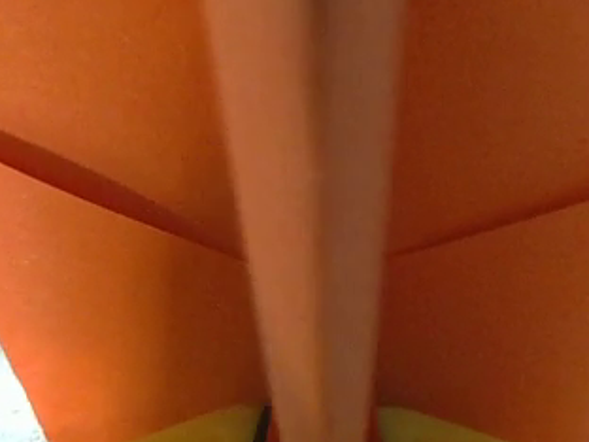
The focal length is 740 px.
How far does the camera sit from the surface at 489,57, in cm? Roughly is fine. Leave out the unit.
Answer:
8
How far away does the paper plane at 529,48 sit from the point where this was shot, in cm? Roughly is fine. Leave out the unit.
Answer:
8
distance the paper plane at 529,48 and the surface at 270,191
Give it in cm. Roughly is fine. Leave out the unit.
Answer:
3
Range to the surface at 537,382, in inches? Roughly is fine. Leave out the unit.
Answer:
4
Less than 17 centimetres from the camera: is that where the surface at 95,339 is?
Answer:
Yes.
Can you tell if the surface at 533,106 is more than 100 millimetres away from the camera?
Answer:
No.
